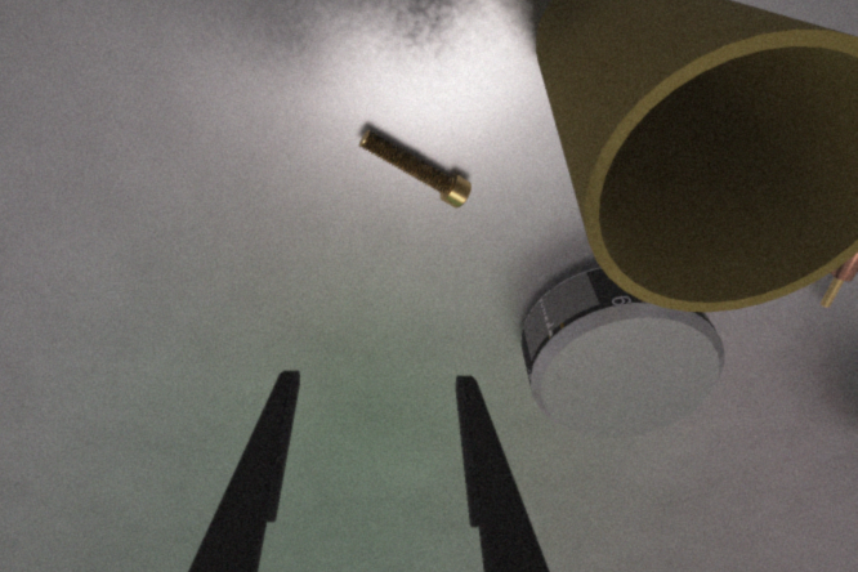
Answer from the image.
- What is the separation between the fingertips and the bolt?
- Around 0.117 m to the bolt.
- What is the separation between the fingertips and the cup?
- About 0.120 m.
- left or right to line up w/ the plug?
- I'd say right.
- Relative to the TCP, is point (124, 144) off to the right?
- No
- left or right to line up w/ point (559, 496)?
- That's right.
